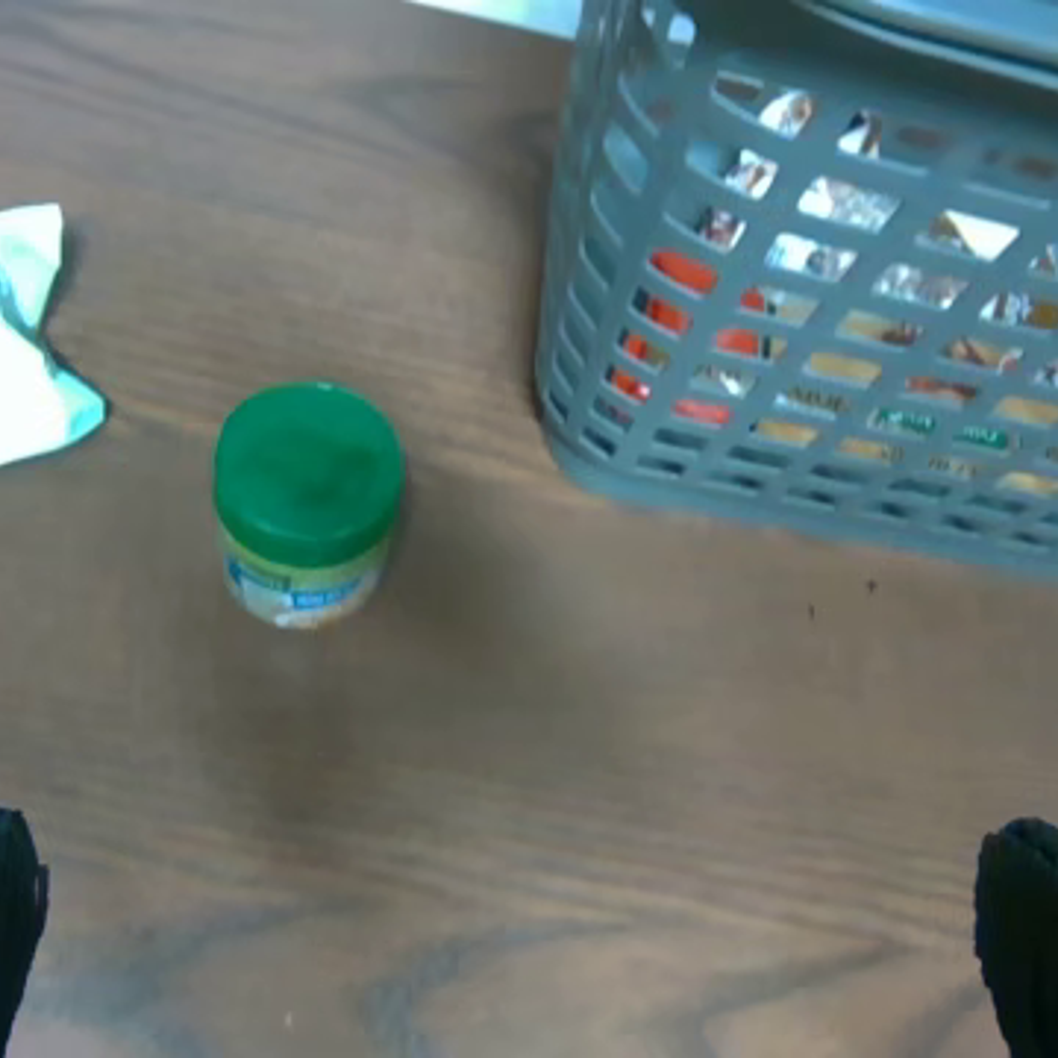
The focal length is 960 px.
Longest side of the green-lidded jar at (307,459) — how long? Roughly is fine.

10 cm.

How wide should I open the fingers to get around the green-lidded jar at (307,459)? Roughly is fine.

6 cm.

